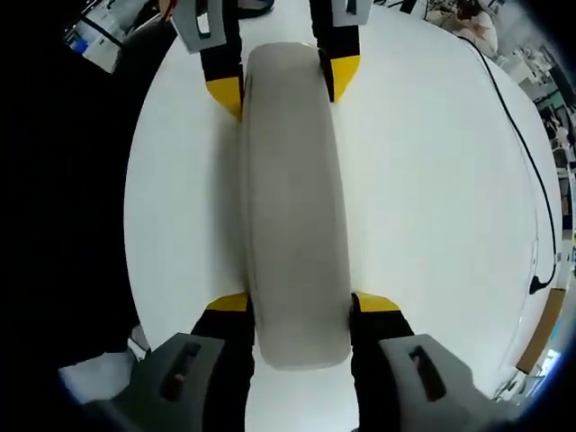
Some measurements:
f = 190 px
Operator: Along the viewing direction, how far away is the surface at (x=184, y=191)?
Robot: Looks like 12.8 centimeters.
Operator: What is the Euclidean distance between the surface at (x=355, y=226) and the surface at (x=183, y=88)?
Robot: I'd say 20.7 centimeters.
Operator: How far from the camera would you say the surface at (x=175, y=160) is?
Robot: 13.0 centimeters, roughly.
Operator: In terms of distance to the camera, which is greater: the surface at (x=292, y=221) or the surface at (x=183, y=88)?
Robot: The surface at (x=183, y=88) is farther.
